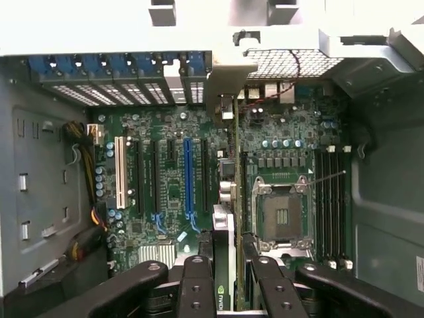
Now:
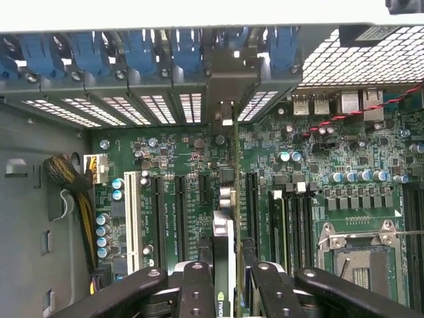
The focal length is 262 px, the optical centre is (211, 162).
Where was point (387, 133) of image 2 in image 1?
[305, 113]
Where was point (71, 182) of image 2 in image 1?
[79, 137]
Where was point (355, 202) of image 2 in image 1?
[278, 162]
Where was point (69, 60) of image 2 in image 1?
[80, 64]
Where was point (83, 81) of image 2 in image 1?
[87, 76]
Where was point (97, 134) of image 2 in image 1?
[96, 111]
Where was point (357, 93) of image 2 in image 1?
[276, 83]
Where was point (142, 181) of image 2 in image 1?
[127, 144]
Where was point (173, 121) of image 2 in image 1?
[149, 102]
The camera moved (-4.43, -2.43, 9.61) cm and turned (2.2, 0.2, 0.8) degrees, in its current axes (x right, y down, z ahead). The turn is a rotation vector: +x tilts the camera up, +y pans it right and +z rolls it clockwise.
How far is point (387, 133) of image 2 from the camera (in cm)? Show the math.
Same point in image 1: (305, 113)
Lens distortion: small
Corrected for the turn = (305, 113) rotated by (-2.2, -0.2, -0.8) degrees = (303, 122)
Parallax in x = 303 - 387 = -84 px
Pixels from centre = 303 - 211 = 92 px
Depth = (focal length * move right - pixels from centre * move ahead) / parallax = (262 * (-4.43) - 92 * 9.61) / (-84) = (-1160.66 - 884.12) / (-84) = -2044.78 / (-84) = 24.3 cm
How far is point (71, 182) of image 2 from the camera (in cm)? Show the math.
Same point in image 1: (79, 137)
Lens distortion: small
Corrected for the turn = (79, 137) rotated by (-2.2, -0.2, -0.8) degrees = (78, 149)
Parallax in y = 149 - 182 = -33 px
Pixels from centre = 149 - 162 = -13 px
Depth = (focal length * move down - pixels from centre * move ahead) / parallax = (262 * (-2.43) - (-13) * 9.61) / (-33) = (-636.66 - (-124.93)) / (-33) = -511.73 / (-33) = 15.5 cm
